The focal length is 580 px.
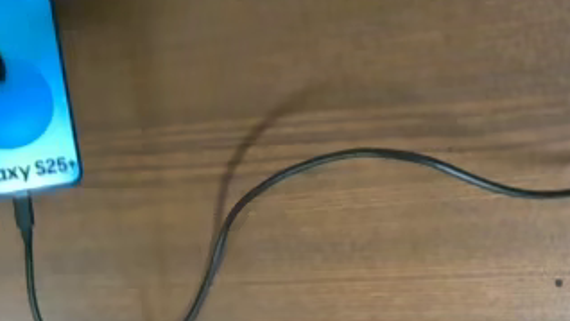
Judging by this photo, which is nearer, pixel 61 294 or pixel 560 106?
pixel 560 106

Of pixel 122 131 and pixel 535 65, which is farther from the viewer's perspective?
pixel 122 131

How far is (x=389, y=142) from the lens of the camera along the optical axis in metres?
0.352

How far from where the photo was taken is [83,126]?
0.405 metres

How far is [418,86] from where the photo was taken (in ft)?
1.146

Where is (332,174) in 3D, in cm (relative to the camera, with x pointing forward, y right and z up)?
(36.1, 2.9, -0.9)

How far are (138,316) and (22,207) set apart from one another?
0.355 feet

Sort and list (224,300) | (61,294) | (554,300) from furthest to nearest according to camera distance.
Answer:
(61,294) → (224,300) → (554,300)

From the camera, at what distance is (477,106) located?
1.118 feet

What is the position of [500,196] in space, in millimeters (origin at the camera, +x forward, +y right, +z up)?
(337, 122, -21)

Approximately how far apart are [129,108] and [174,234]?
0.299ft

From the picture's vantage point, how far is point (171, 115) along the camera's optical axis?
15.28 inches

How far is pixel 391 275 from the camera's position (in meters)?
0.350

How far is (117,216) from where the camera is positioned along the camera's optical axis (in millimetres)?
397

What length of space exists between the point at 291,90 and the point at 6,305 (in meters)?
0.267

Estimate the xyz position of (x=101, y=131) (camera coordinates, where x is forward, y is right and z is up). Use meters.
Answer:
(0.401, -0.128, 0.020)

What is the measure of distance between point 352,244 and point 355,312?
0.042 meters

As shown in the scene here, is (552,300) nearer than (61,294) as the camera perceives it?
Yes

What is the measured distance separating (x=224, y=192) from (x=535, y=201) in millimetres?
184

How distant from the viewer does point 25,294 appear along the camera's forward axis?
41.4 cm

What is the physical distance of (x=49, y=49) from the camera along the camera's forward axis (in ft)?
1.154

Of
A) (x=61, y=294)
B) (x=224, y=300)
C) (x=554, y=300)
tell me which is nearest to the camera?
(x=554, y=300)

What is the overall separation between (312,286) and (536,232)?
133mm
